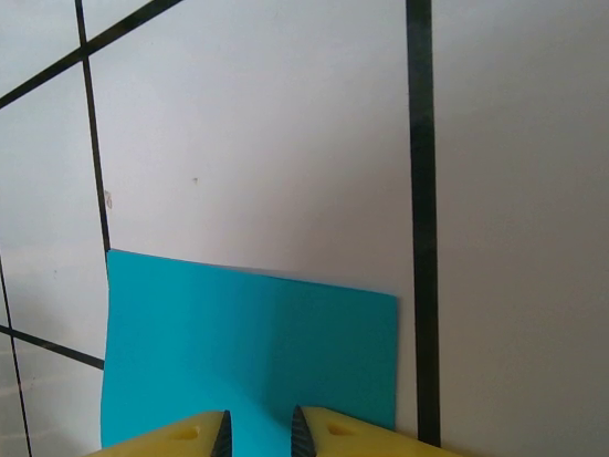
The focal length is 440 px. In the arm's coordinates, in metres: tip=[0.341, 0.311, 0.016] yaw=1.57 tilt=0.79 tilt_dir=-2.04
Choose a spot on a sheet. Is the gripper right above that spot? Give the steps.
Sheet: pixel (244, 343)
Where the gripper would land: (284, 420)
Error right in the image: about -0.010 m
Error up in the image: about 0.016 m
Image right, in the arm's axes = (cos(yaw), sin(yaw)) = (cos(1.57), sin(1.57)) = (0.001, 1.000)
Image up, in the arm's axes = (-sin(yaw), cos(yaw)) = (-1.000, 0.001)
Move = error right * image right + error up * image up = -0.010 * (0.001, 1.000) + 0.016 * (-1.000, 0.001) = (-0.016, -0.010) m
New position = tip + move = (0.341, 0.311) + (-0.016, -0.010) = (0.325, 0.301) m
Length of the move = sqrt((-0.016)^2 + (-0.010)^2) = 0.019 m
Lined up (within 0.02 m)? 0.019 < 0.02, so yes
